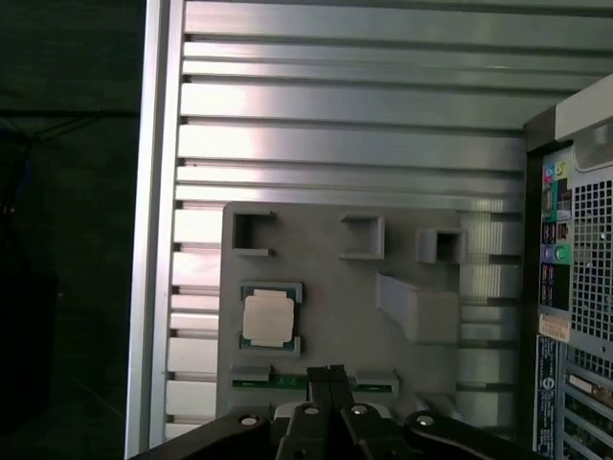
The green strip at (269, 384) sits 32 centimeters from the camera.
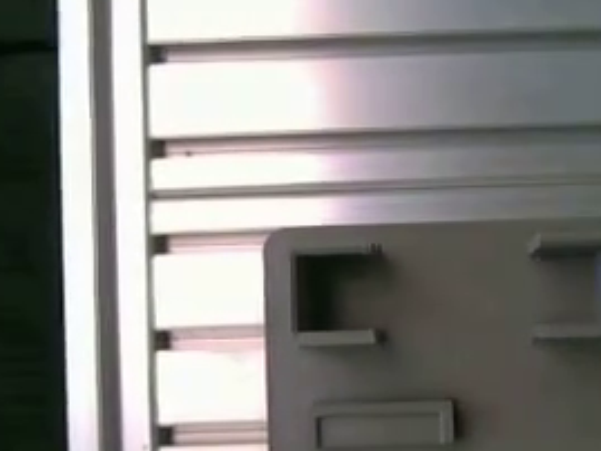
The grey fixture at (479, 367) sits 35 centimeters from the camera.
